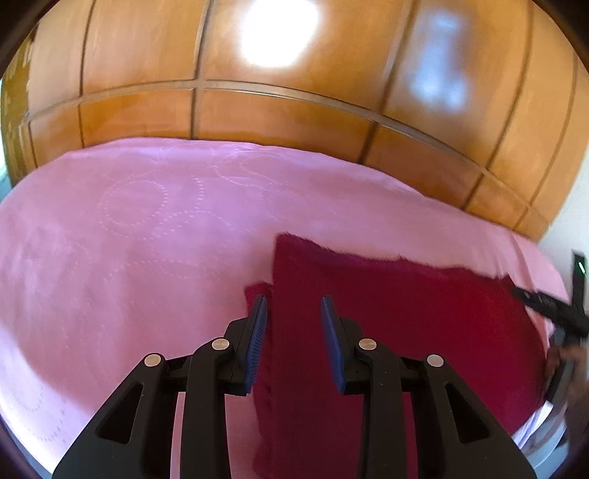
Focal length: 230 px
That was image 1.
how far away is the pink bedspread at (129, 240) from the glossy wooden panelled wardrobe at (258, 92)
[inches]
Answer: 14.8 inches
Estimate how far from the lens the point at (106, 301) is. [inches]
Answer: 6.0 inches
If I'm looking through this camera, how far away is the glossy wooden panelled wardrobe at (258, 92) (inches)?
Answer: 15.3 inches
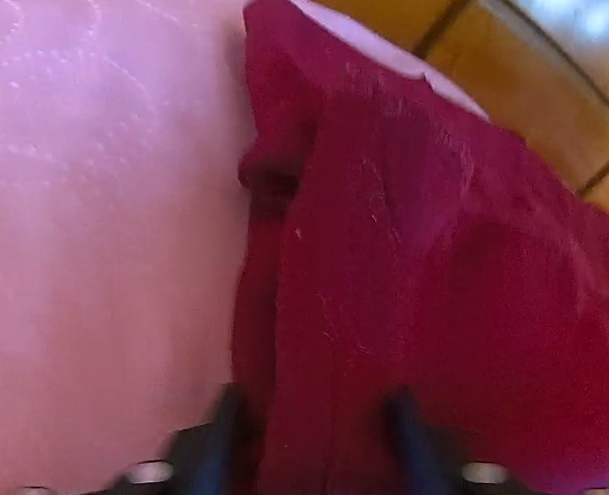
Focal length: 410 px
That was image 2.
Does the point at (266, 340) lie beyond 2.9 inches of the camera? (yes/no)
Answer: Yes
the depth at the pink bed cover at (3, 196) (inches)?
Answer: 4.9 inches
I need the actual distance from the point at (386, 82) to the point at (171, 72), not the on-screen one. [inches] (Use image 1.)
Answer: 18.3 inches
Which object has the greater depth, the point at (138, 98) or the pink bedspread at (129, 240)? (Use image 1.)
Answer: The point at (138, 98)
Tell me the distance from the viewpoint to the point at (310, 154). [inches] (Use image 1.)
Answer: 17.7 inches
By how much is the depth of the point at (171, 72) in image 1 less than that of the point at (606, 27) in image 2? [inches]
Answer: 2.2 inches
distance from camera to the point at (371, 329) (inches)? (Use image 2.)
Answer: 5.1 inches
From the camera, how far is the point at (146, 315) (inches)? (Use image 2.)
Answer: 5.0 inches
